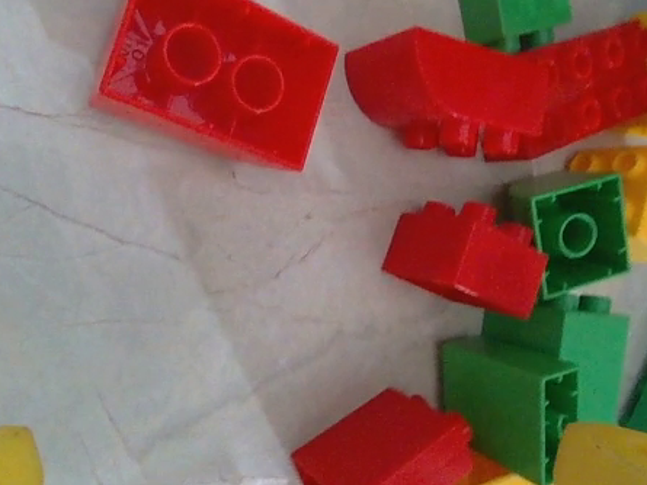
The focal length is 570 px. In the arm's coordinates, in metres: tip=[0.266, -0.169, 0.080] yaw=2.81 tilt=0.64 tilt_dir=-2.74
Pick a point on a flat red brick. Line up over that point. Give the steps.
Flat red brick: at (223, 57)
Where the gripper would land: (178, 368)
Offset right in the image ≈ 0.005 m
Offset up in the image ≈ 0.075 m
Image right, in the arm's axes = (cos(yaw), sin(yaw)) = (cos(2.81), sin(2.81)) = (-0.946, 0.326)
Image up, in the arm's axes = (-sin(yaw), cos(yaw)) = (-0.326, -0.946)
Move = offset right · image right + offset up · image up = 0.005 · (-0.946, 0.326) + 0.075 · (-0.326, -0.946) = (-0.029, -0.069) m
Target = tip + move = (0.266, -0.169) + (-0.029, -0.069) = (0.237, -0.238) m
Distance to move = √((-0.029)² + (-0.069)²) = 0.075 m
Already lined up (within 0.02 m)? 0.075 ≥ 0.02, so no
